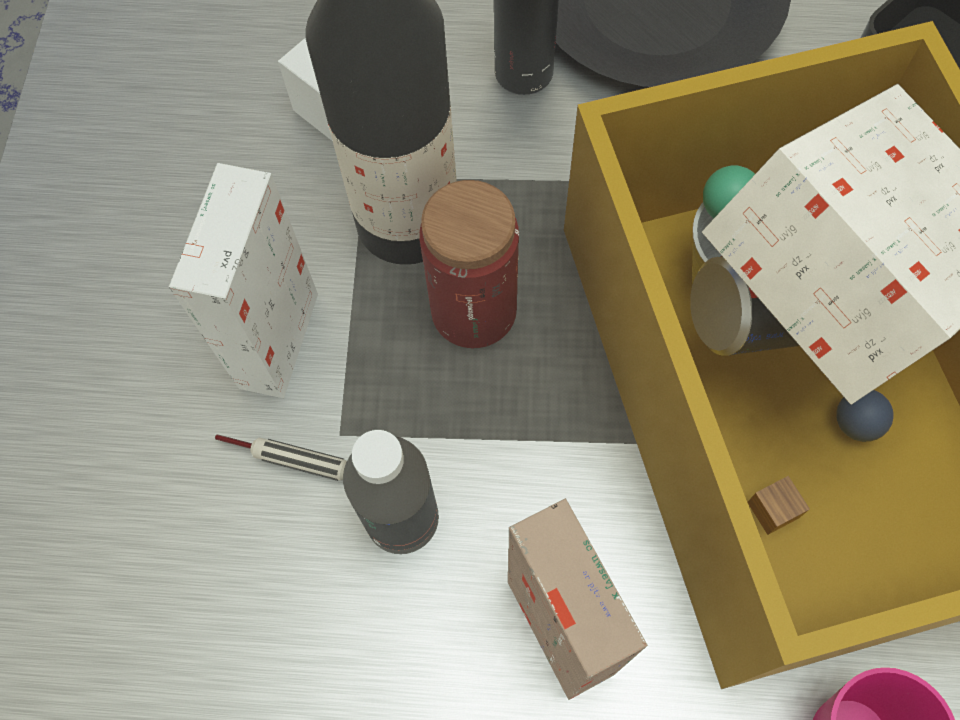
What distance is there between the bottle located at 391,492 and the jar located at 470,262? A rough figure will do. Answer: 162 mm
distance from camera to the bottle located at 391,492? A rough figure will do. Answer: 615 mm
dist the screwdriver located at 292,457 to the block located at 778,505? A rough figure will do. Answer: 357 mm
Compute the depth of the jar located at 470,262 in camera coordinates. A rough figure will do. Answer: 663 mm
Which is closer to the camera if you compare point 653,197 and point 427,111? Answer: point 427,111
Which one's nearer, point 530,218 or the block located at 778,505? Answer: the block located at 778,505
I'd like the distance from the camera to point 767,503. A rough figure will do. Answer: 712 mm
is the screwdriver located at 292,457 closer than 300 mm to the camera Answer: no
